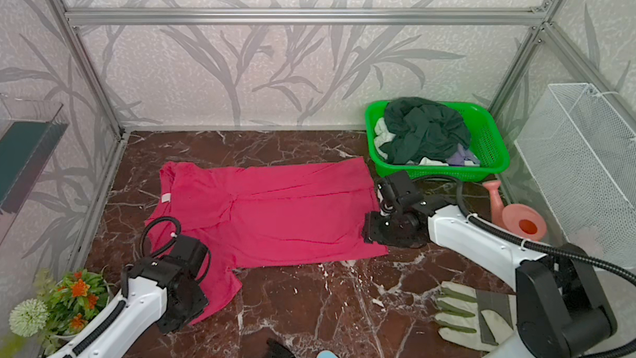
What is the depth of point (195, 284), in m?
0.782
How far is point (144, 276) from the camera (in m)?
0.592
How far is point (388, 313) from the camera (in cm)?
86.9
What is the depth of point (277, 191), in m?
1.078
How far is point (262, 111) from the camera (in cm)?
122.9
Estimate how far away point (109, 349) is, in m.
0.475
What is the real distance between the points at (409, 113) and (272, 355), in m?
0.738
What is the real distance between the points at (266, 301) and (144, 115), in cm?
72.1
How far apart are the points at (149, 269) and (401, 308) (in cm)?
57.3
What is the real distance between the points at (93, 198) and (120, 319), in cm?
72.7
